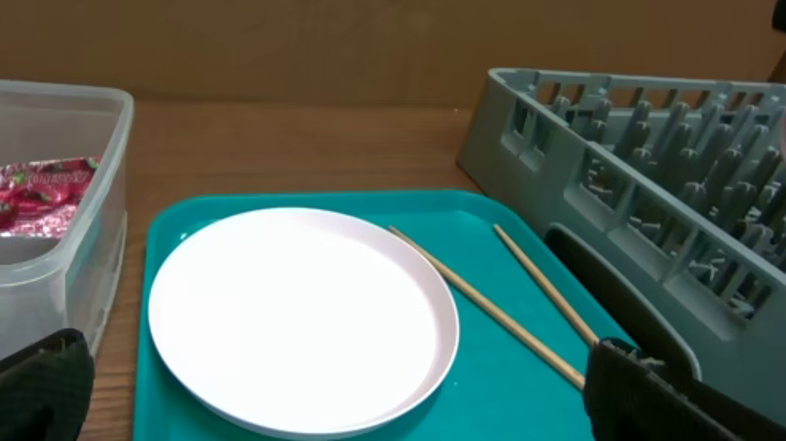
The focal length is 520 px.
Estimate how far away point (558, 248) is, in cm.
41.3
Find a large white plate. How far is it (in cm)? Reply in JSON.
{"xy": [305, 322], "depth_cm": 32.1}
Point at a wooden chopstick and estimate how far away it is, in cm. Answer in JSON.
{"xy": [483, 302], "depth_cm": 36.0}
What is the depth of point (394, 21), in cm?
61.7
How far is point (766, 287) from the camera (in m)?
0.284
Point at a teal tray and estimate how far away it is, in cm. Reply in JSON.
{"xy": [504, 410], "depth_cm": 29.1}
